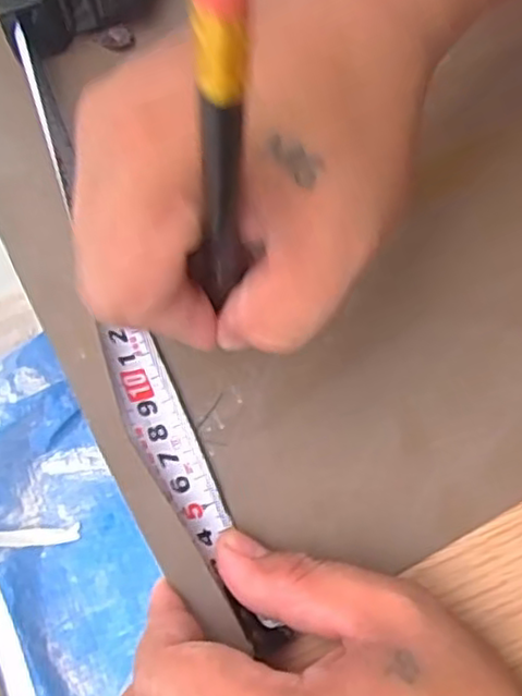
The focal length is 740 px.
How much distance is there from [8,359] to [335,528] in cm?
70.8

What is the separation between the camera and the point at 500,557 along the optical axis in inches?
10.19

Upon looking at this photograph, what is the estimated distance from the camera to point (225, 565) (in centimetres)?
23.3

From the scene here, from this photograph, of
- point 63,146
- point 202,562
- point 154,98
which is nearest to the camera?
point 154,98

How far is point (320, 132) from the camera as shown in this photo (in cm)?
17.3

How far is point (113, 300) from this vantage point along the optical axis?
0.601 feet

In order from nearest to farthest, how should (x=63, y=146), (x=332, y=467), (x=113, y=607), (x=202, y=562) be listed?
1. (x=202, y=562)
2. (x=332, y=467)
3. (x=63, y=146)
4. (x=113, y=607)

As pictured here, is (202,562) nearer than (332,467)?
Yes

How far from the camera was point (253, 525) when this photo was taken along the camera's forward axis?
0.837 feet

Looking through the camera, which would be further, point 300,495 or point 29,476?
point 29,476

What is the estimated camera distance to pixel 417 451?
268 mm

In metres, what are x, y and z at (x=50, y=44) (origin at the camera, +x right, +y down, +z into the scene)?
(-0.091, -0.132, 0.317)

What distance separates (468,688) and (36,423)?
2.441 feet

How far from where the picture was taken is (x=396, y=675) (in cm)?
18.9

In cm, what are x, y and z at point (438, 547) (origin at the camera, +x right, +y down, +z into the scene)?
(6.2, 7.0, 25.9)

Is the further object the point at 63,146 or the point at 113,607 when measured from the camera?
the point at 113,607

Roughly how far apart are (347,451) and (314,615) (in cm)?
6.5

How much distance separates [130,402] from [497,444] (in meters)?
0.13

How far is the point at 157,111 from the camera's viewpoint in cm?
16.4

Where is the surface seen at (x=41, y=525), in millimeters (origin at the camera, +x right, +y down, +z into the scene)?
(-256, 207, 856)

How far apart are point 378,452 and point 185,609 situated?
0.09 m

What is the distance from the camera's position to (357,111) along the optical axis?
0.18 metres

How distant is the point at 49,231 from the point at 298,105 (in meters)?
0.15
